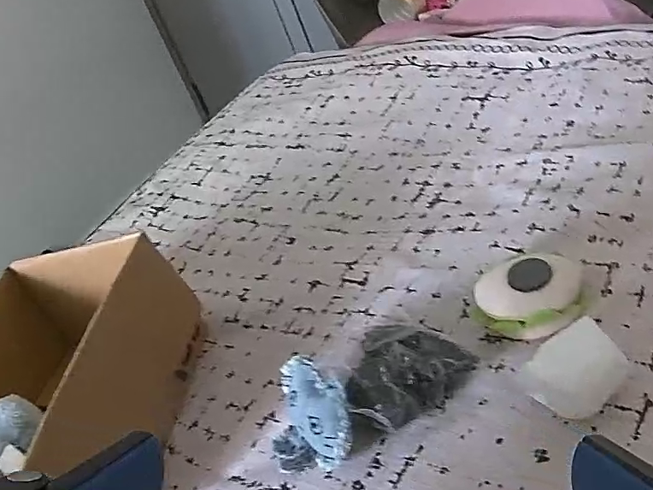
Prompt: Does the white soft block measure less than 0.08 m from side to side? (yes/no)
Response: yes

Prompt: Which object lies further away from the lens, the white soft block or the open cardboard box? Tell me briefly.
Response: The open cardboard box, I'd say.

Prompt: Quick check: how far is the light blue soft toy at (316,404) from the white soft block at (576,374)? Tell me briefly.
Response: Best guess: 0.130 m.

